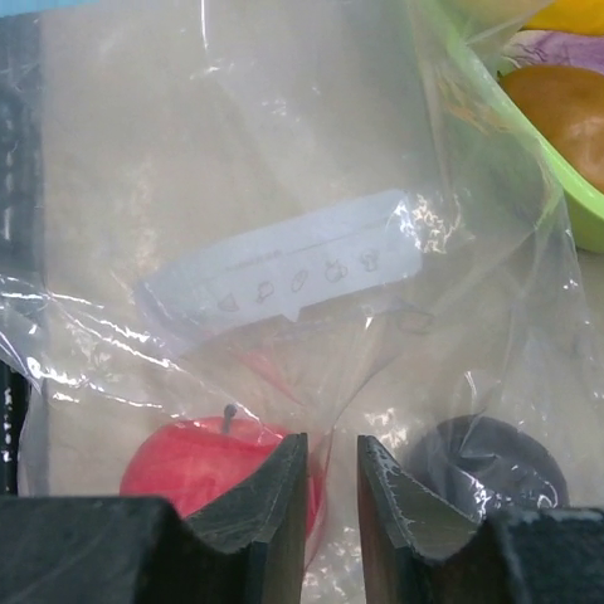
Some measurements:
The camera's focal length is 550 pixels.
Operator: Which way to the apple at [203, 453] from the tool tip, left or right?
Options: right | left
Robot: left
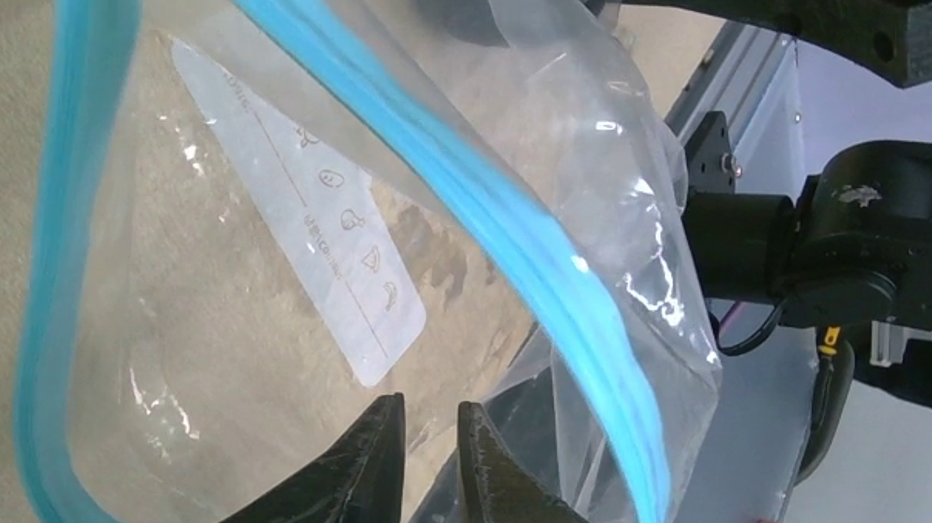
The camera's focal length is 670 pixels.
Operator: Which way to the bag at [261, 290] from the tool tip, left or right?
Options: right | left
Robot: left
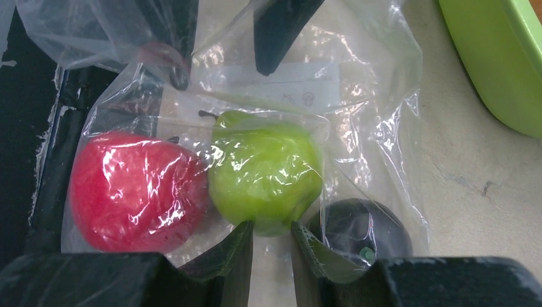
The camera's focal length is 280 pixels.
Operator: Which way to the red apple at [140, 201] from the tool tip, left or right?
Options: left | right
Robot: left
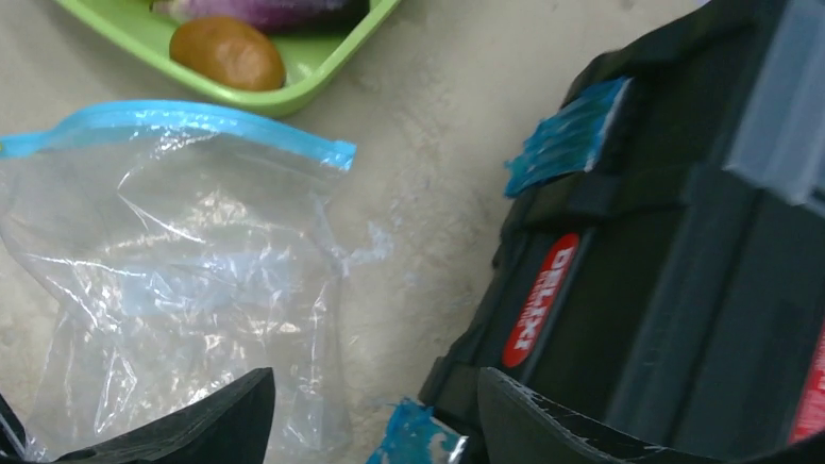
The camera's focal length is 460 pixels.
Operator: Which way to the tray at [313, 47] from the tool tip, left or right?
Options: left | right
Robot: left
